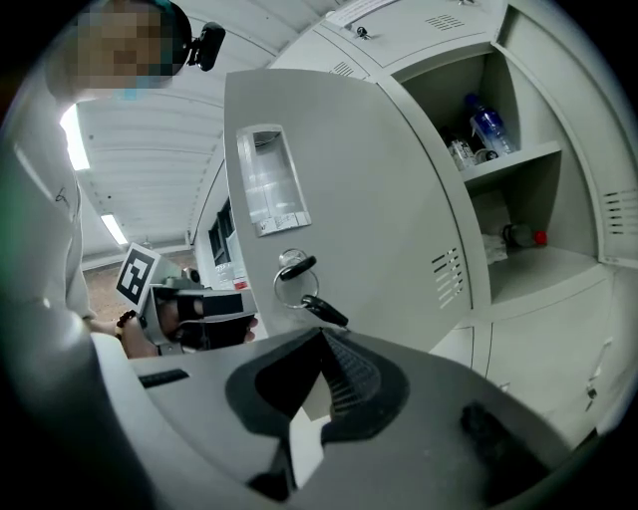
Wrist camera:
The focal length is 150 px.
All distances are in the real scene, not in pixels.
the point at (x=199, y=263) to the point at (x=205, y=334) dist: 4.29 m
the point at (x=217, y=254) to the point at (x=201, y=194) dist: 1.39 m
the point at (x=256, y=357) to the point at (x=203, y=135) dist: 2.46 m
